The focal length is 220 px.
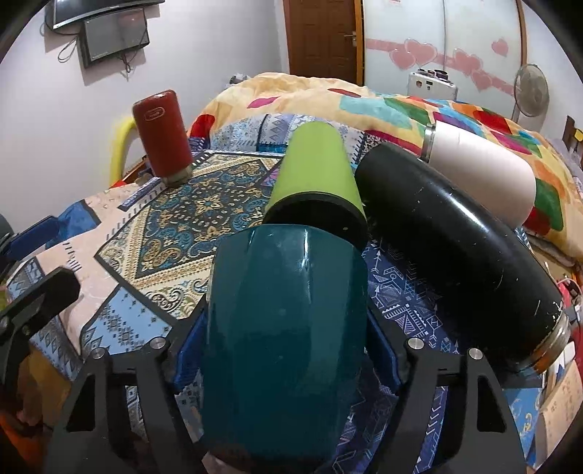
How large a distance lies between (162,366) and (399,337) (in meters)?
0.09

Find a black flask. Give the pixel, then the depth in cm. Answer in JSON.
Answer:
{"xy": [456, 244], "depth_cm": 10.2}

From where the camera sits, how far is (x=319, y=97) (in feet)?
1.53

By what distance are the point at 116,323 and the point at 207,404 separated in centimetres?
11.9

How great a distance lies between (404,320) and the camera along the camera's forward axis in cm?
12.2

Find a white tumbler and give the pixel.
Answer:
(481, 171)

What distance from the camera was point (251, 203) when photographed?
0.22 m

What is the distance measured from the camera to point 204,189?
25.3 centimetres

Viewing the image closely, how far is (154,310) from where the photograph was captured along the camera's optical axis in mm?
140

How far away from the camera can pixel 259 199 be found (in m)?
0.23

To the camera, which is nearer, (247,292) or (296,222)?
(247,292)

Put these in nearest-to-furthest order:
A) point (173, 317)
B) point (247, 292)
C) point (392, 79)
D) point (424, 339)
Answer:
1. point (247, 292)
2. point (424, 339)
3. point (173, 317)
4. point (392, 79)

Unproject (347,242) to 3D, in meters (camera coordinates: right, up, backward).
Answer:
(0.024, 0.000, -0.086)

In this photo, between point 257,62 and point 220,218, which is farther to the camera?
point 257,62

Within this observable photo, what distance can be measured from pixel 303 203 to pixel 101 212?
515 millimetres

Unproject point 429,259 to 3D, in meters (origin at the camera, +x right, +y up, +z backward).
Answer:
(0.094, -0.011, -0.126)

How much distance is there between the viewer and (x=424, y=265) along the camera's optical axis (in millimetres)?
136

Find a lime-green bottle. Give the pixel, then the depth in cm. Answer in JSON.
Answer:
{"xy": [315, 171], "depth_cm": 13.0}

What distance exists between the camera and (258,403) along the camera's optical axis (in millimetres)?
60

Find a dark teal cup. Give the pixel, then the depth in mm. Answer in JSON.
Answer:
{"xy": [284, 328], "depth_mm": 69}

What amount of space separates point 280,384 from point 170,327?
10.3 cm
